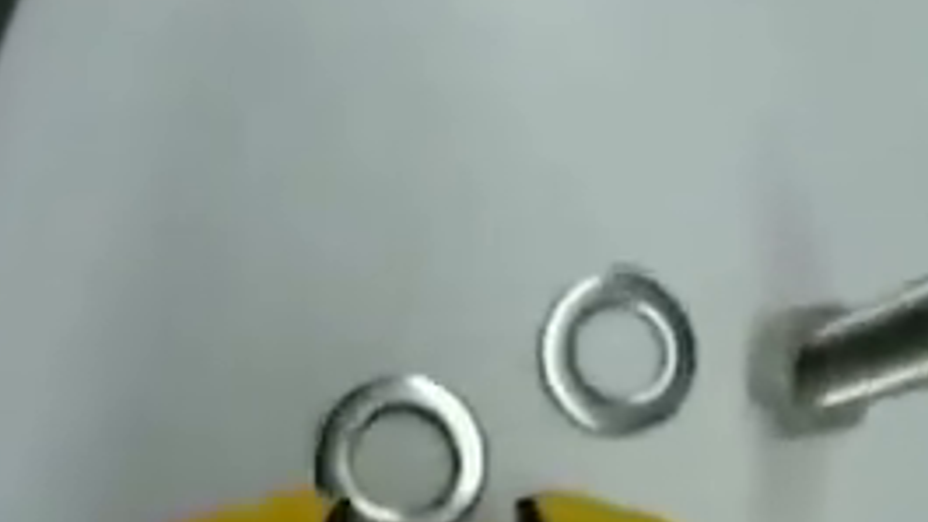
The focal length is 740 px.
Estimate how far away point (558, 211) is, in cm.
16.8
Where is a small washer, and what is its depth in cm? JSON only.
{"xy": [421, 397], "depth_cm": 14.9}
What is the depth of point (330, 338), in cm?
15.5
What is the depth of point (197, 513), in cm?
13.9
